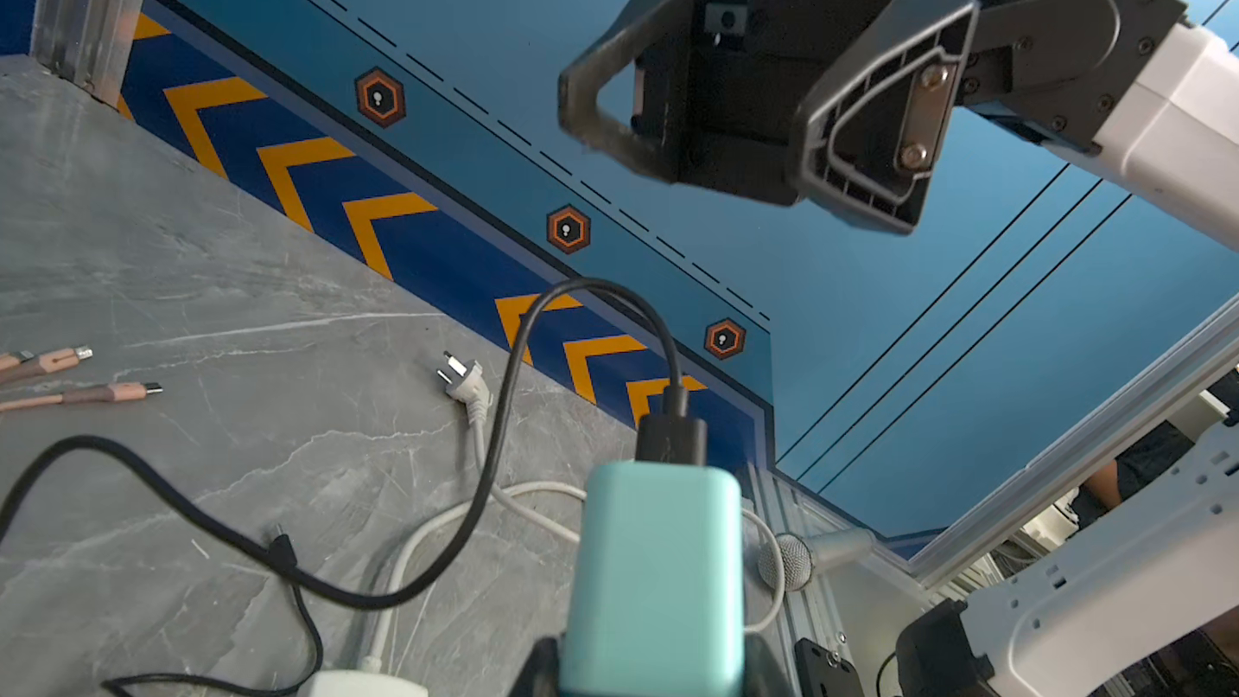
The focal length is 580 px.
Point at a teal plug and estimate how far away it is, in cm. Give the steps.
Location: (656, 616)
Endpoints: (564, 641), (743, 642)
Apparent span = sqrt((743 - 564)^2 + (642 - 641)^2) = 179 px
True span ≈ 2.6 cm
Depth = focal length * true span / apparent span = 580 * 2.6 / 179 = 8.4 cm
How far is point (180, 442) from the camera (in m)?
0.31
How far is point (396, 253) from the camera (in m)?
0.58
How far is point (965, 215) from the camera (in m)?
0.57
